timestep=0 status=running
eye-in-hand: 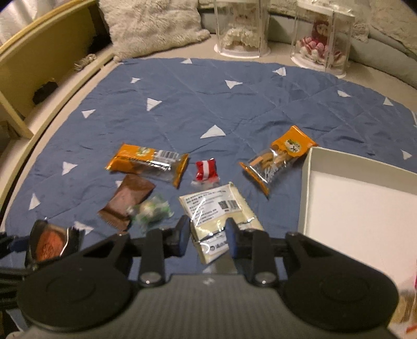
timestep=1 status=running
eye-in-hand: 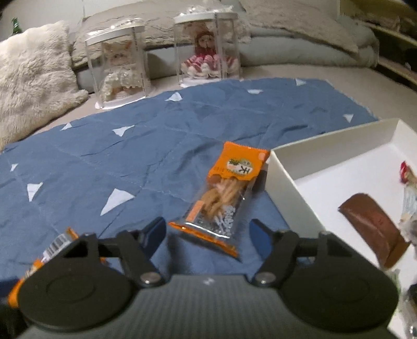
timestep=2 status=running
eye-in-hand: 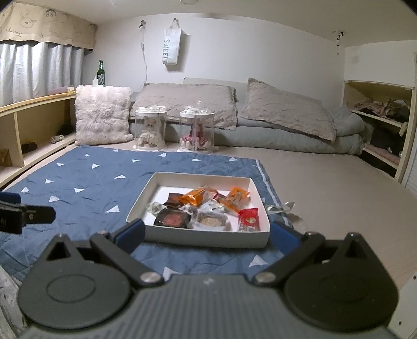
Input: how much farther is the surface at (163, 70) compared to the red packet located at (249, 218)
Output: My estimate is 88.7 cm.
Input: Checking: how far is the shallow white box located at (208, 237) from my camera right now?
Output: Roughly 39.2 cm from the viewpoint.
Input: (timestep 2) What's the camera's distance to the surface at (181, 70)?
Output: The camera is 135.6 cm from the surface at (181, 70).
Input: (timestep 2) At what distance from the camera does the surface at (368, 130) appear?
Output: That's 114.5 cm.
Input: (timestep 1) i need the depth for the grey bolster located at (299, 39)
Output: About 66.9 cm.
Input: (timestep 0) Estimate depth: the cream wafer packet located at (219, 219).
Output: I'd say 14.2 cm.
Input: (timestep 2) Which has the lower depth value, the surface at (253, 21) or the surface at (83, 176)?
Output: Should be the surface at (83, 176).
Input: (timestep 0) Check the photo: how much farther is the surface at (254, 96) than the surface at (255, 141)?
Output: by 5.7 cm
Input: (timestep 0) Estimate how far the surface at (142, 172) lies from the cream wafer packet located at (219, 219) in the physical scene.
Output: About 20.2 cm apart.
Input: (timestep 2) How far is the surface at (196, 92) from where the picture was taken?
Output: Maybe 127.8 cm.
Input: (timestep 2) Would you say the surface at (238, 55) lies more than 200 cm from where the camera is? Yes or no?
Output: no
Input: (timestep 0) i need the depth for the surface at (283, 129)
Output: Its depth is about 32.6 cm.
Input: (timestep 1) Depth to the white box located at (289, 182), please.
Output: It's roughly 14.2 cm from the lens.
